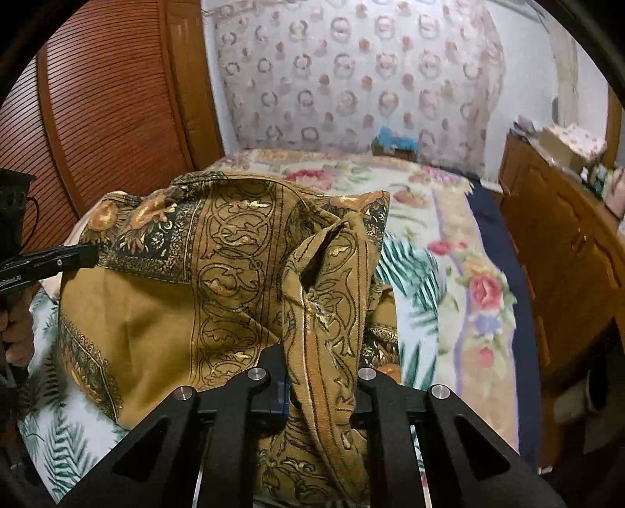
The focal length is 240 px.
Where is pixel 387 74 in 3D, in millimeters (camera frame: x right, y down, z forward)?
(529, -1339, 1234)

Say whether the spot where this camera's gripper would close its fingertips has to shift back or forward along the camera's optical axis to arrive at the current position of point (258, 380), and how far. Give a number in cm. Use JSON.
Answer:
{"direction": "back", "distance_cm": 5.3}

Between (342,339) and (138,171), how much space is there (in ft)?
4.00

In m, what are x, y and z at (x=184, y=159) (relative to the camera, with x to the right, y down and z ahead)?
(-0.708, -0.594, 1.123)

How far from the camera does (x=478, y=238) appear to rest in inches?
27.54

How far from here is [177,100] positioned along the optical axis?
92.6 centimetres

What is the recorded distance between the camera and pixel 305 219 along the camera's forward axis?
0.14 m

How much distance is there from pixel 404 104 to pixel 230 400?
6.167ft

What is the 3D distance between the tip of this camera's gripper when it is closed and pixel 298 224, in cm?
6.3

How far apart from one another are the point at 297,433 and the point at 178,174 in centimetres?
139.0

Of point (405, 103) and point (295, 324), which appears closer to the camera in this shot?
point (295, 324)

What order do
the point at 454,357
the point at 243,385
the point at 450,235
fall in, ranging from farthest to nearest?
the point at 450,235, the point at 454,357, the point at 243,385

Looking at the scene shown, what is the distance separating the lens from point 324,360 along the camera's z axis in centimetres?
8.0

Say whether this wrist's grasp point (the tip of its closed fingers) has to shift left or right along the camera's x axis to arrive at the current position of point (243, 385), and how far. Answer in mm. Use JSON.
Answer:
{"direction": "left", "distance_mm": 24}

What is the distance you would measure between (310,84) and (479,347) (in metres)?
1.89

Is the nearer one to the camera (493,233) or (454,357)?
(454,357)

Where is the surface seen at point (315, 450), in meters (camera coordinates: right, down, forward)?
(0.001, 0.059, 0.062)

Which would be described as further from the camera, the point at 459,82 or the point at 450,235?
the point at 459,82

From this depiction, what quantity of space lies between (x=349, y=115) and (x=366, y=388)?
1.90 meters

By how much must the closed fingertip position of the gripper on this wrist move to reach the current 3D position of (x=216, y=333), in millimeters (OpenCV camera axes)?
(-61, 6, 12)

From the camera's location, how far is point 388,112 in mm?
1435

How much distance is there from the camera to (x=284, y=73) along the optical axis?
1413 mm

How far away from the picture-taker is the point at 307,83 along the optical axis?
1.44m

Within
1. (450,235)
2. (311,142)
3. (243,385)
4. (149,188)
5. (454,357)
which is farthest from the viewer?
(311,142)

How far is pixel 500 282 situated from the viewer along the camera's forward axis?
560 millimetres

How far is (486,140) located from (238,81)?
2.00m

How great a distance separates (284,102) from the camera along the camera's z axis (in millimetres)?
1592
